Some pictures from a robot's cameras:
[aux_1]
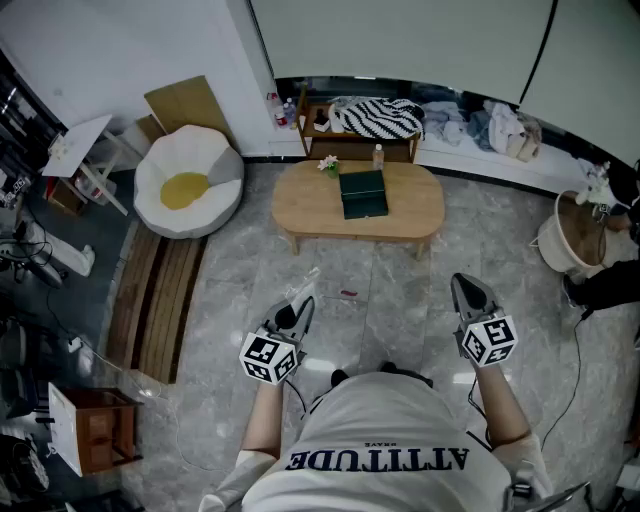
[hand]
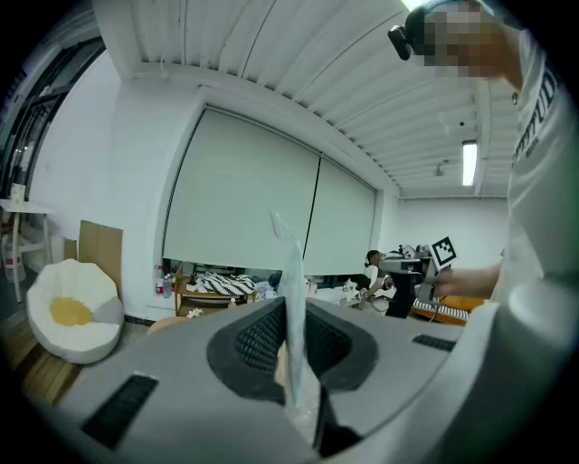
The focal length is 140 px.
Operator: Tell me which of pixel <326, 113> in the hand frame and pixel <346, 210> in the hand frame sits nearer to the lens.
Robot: Pixel <326, 113> in the hand frame
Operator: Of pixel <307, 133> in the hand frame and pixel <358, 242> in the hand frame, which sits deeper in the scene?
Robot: Pixel <358, 242> in the hand frame
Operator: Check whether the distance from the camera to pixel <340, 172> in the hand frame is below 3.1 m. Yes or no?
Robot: Yes
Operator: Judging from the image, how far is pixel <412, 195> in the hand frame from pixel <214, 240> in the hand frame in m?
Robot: 4.29 m
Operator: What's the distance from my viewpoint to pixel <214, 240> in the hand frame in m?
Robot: 1.40 m
